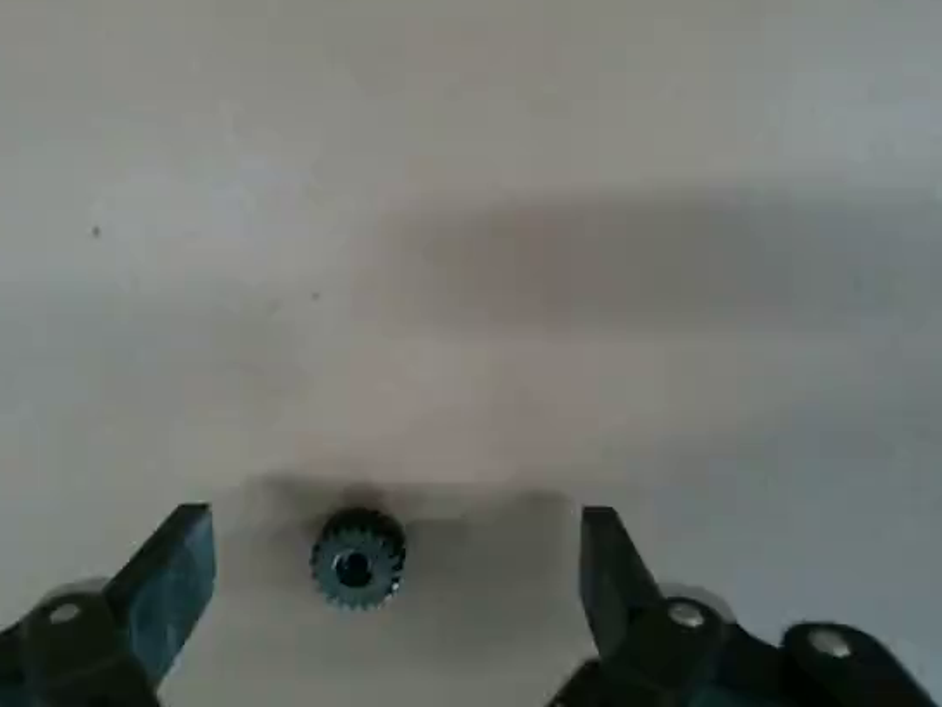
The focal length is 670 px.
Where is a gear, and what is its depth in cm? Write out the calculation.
Position in the image: (357, 556)
Edge pixels: (357, 509), (357, 607)
Size in pixels = 607 - 509 = 98 px
Physical size ~ 2.2 cm
Distance from the camera = focal length * physical size / size in pixels = 670 * 2.2 / 98 = 15.0 cm
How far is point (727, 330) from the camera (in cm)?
15.5
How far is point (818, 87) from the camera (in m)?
0.149
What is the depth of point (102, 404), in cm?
17.0
